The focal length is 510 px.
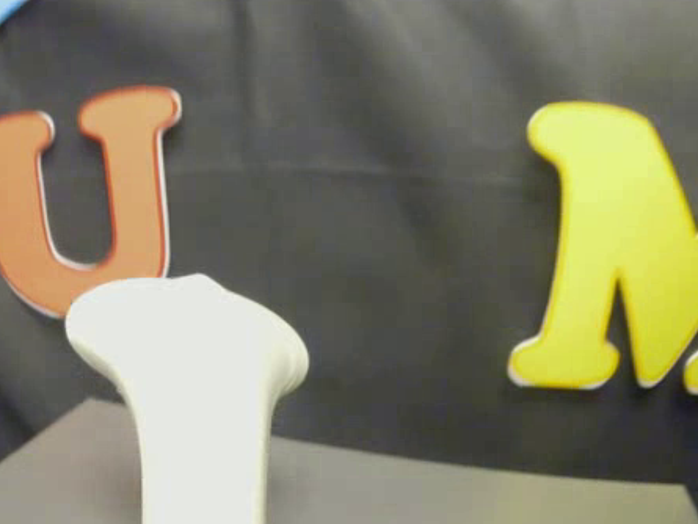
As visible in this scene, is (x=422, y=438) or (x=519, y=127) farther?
(x=422, y=438)

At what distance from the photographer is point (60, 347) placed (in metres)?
0.577

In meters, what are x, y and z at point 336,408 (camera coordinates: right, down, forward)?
(-0.011, 0.195, 0.581)

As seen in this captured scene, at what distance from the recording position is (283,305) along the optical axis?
563 millimetres

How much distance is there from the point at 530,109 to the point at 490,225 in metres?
0.150

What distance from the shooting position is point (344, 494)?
0.964 feet

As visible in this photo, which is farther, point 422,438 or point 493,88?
point 422,438

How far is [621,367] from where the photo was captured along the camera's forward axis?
53.3 cm

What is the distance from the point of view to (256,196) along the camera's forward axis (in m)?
0.543

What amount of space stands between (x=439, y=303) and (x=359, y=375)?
0.131 m

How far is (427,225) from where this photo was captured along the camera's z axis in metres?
0.532

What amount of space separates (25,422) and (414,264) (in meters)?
0.563

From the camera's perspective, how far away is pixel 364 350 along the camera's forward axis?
56.7 centimetres

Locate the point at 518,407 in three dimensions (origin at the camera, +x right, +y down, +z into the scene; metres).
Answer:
(0.205, 0.179, 0.558)

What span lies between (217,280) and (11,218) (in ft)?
0.929

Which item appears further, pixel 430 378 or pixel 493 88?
pixel 430 378

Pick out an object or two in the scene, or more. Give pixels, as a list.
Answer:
- white garment steamer (196,465)

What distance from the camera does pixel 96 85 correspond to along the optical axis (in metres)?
0.525
